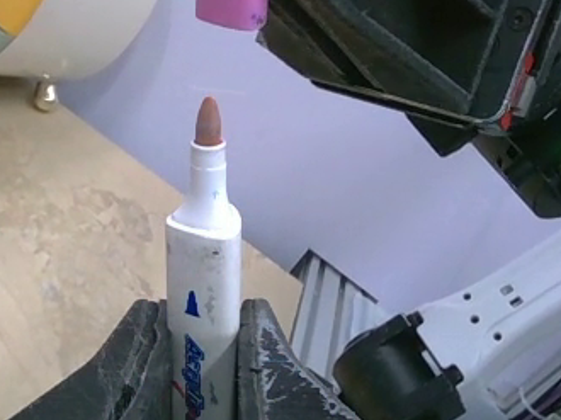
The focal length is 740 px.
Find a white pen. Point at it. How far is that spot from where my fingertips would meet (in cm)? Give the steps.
Where the fingertips would meet: pixel (210, 311), depth ~ 14.8 cm
White pen: pixel (203, 227), depth ~ 11.4 cm
Forward = object depth - fingertip depth = 11.4 - 14.8 = -3.4 cm
Right of the fingertips ~ 0.1 cm
Down from the fingertips ~ -1.9 cm
Total distance = sqrt(forward**2 + right**2 + down**2) = sqrt((-3.4)**2 + 0.1**2 + (-1.9)**2) = 3.9 cm
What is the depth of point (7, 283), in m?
0.537
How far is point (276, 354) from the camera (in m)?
0.109
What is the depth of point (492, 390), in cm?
84.9
